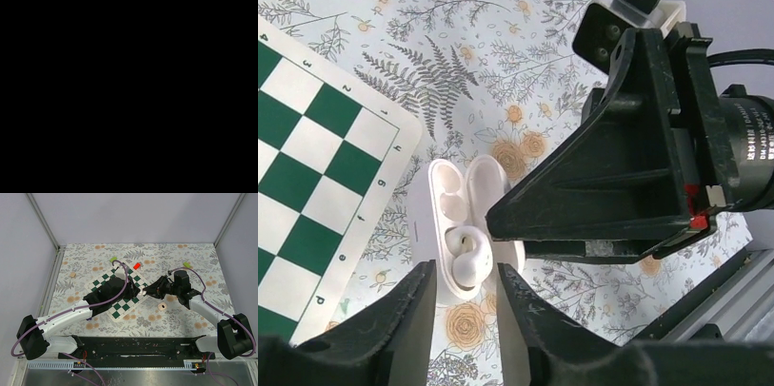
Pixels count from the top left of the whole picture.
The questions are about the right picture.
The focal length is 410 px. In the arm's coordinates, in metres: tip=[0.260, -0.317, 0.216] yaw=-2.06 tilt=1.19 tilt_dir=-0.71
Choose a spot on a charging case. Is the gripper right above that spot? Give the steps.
Charging case: pixel (439, 183)
Going straight down, the gripper lands at: (344, 303)
Gap right in the picture ≈ 0.002 m
Gap up in the picture ≈ 0.044 m
Picture right, in the arm's axes = (cos(yaw), sin(yaw)) = (cos(-2.06), sin(-2.06)) = (-0.470, -0.883)
Picture up, in the arm's axes = (-sin(yaw), cos(yaw)) = (0.883, -0.470)
Move = gap right × picture right + gap up × picture up = 0.002 × (-0.470, -0.883) + 0.044 × (0.883, -0.470) = (0.038, -0.022) m
Goal = tip + move = (0.260, -0.317) + (0.038, -0.022) = (0.298, -0.339) m
Distance to move = √(0.038² + (-0.022)²) = 0.044 m
Lined up (within 0.02 m)? 0.044 ≥ 0.02, so no
